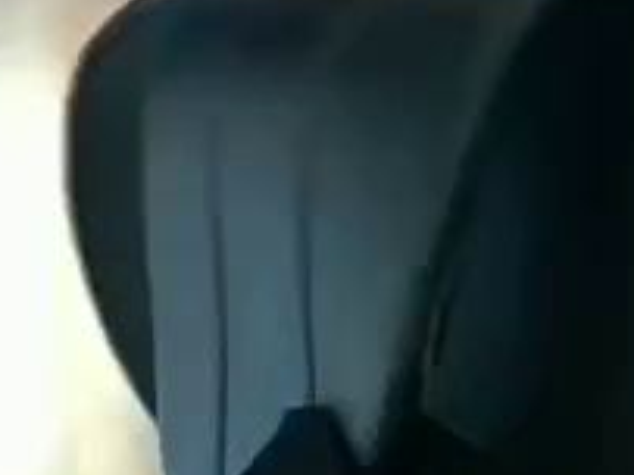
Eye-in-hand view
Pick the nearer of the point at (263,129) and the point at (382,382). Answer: The point at (382,382)
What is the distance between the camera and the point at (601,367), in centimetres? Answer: ~15 cm
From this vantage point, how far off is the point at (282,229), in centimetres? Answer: ~13 cm
